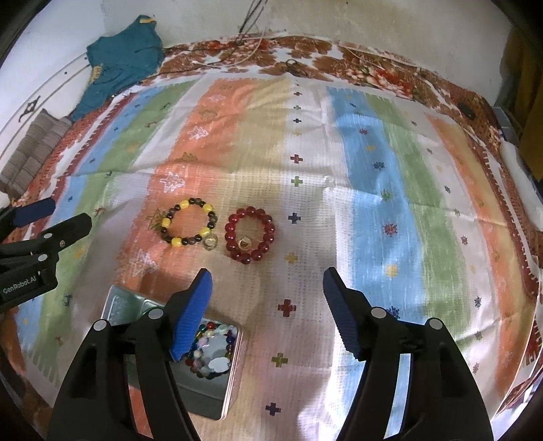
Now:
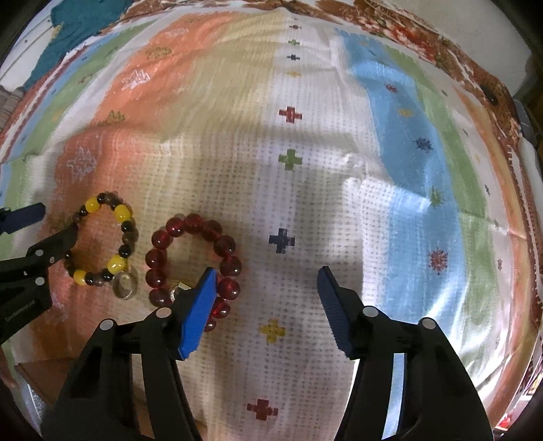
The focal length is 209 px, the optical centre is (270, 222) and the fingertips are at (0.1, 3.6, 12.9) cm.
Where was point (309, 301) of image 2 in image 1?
[309, 244]
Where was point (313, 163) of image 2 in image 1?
[308, 182]
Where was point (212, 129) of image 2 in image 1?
[257, 167]
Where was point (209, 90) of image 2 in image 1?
[250, 144]
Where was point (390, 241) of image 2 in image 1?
[354, 218]
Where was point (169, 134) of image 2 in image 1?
[233, 169]
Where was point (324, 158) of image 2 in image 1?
[313, 179]
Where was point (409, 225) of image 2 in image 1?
[367, 211]
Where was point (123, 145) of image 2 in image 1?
[204, 173]
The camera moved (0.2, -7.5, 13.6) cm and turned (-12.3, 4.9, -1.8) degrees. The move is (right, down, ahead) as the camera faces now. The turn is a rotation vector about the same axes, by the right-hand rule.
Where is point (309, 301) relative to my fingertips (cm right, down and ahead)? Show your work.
Same point in image 1: (309, 244)
Lens distortion: small
Without the rotation = (309, 244) rotated by (12.3, -4.9, 1.8) degrees = (291, 200)
Shift in y = 200 - 301 = -101 px
Pixels from centre = 200 - 222 = -22 px
Depth = (focal length · move down - pixels from centre · move ahead) / shift = (209 · (-7.5) - (-22) · 13.6) / (-101) = (-1567.5 - (-299.2)) / (-101) = -1268.3 / (-101) = 12.6 cm
Right of the camera ≈ 2.5 cm
Down from the camera ≈ 5.1 cm
Offset = (right, down, depth) - fingertips = (2.5, 5.1, 12.6) - (0.1, 3.6, 12.9) = (2.4, 1.5, -0.3) cm
Between the fingers? maybe
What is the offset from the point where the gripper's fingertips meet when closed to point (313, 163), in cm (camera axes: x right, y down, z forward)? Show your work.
Same point in image 1: (308, 182)
Lens distortion: small
Without the rotation = (308, 182) rotated by (12.3, -4.9, 1.8) degrees = (294, 135)
Shift in y = 135 - 163 = -28 px
Pixels from centre = 135 - 222 = -87 px
Depth = (focal length · move down - pixels from centre · move ahead) / shift = (209 · (-7.5) - (-87) · 13.6) / (-28) = (-1567.5 - (-1183.2)) / (-28) = -384.3 / (-28) = 13.7 cm
Right of the camera ≈ 2.9 cm
Down from the camera ≈ -4.0 cm
Offset = (right, down, depth) - fingertips = (2.9, -4.0, 13.7) - (0.1, 3.6, 12.9) = (2.8, -7.6, 0.8) cm
Between the fingers? no
